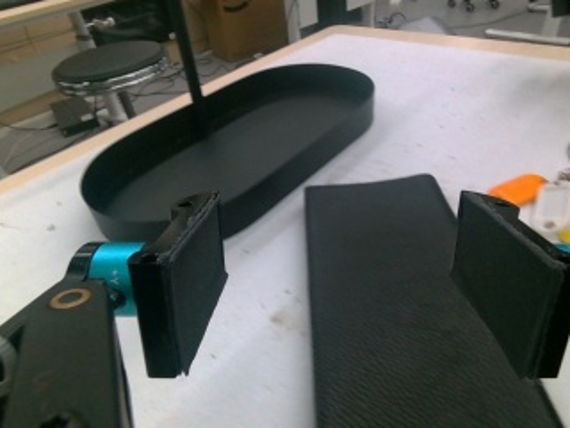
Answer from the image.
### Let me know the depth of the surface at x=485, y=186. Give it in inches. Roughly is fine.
~11 in

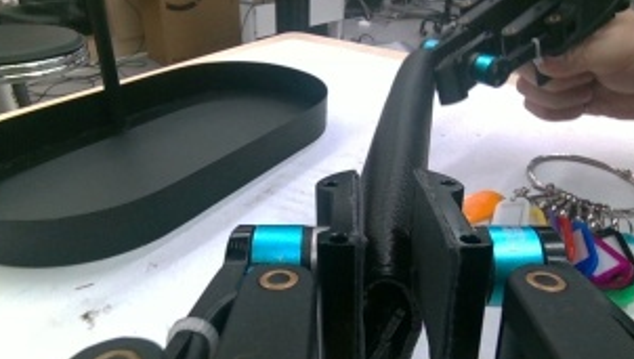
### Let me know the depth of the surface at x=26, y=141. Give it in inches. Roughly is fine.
~13 in

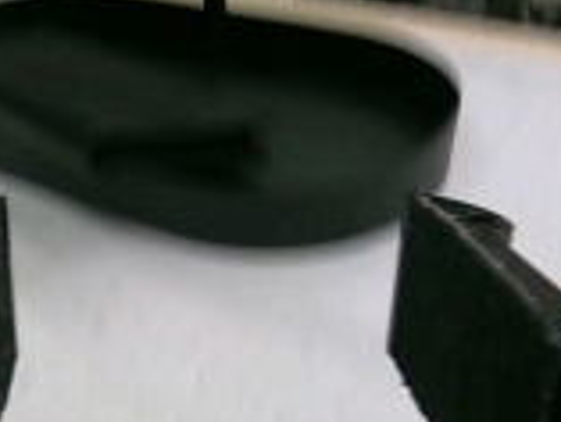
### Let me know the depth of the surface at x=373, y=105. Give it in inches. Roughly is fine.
~15 in

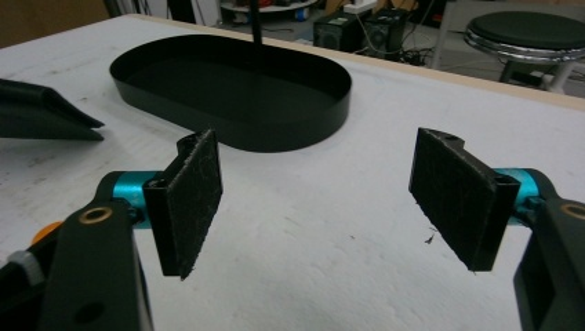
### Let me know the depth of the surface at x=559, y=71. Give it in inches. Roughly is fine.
~56 in

